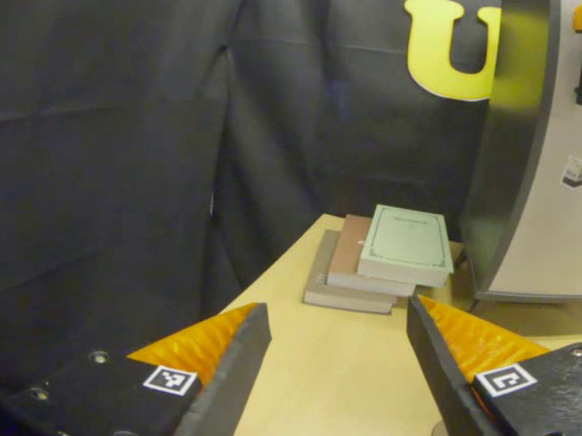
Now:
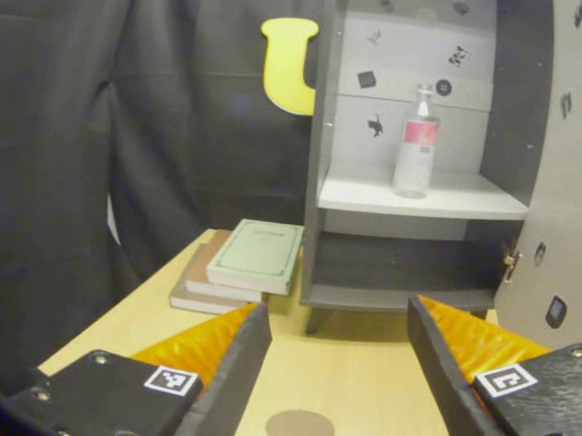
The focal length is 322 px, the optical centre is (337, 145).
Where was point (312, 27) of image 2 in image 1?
[458, 10]
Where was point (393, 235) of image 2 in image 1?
hidden
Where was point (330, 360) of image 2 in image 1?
hidden
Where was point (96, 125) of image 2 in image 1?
[209, 93]
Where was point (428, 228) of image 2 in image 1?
hidden
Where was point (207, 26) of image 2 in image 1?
out of view
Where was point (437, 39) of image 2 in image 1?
out of view
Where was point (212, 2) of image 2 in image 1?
out of view
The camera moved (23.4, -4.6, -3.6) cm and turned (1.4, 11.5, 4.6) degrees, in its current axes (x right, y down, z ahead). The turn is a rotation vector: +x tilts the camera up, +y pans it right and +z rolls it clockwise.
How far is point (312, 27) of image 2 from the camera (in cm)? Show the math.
Match in image 1: (458, 10)
Lens distortion: too large to triangulate
Depth ≈ 96.3 cm
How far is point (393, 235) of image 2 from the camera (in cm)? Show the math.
Match in image 1: hidden, so can't triangulate
Depth ≈ 83.8 cm
